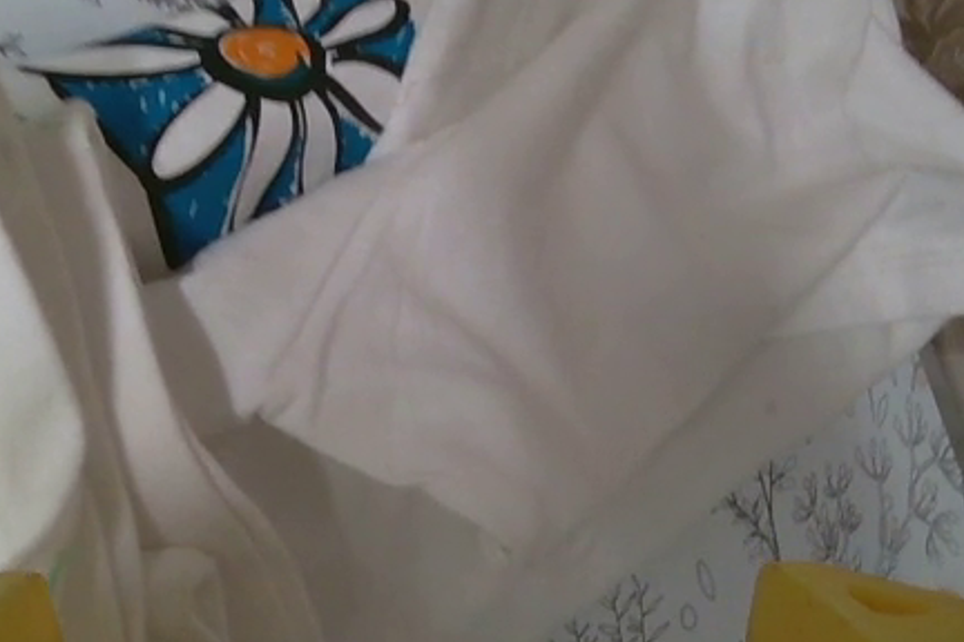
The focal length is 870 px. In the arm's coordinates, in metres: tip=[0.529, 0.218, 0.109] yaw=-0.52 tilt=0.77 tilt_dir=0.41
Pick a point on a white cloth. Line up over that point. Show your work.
White cloth: at (668, 199)
Spot straight below the gripper: (243, 550)
Gap right in the picture ≈ 0.112 m
Gap up in the picture ≈ 0.071 m
Picture right, in the arm's axes = (cos(yaw), sin(yaw)) = (cos(-0.52), sin(-0.52)) = (0.868, -0.497)
Picture up, in the arm's axes = (-sin(yaw), cos(yaw)) = (0.497, 0.868)
Move = gap right × picture right + gap up × picture up = 0.112 × (0.868, -0.497) + 0.071 × (0.497, 0.868) = (0.133, 0.006) m
New position = tip + move = (0.529, 0.218) + (0.133, 0.006) = (0.662, 0.224) m
Length of the move = √(0.133² + 0.006²) = 0.133 m
Already lined up (within 0.02 m)? 0.133 ≥ 0.02, so no
